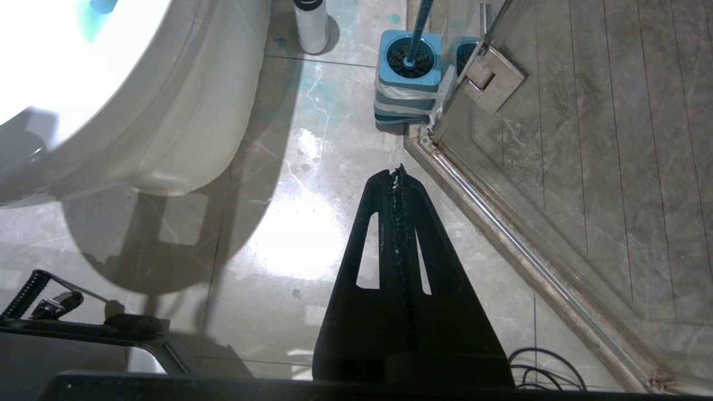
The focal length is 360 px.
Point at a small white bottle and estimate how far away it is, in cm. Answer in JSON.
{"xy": [311, 25], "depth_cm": 67.6}
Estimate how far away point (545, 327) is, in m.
0.658
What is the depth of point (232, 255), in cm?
65.6
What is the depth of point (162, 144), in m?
0.422
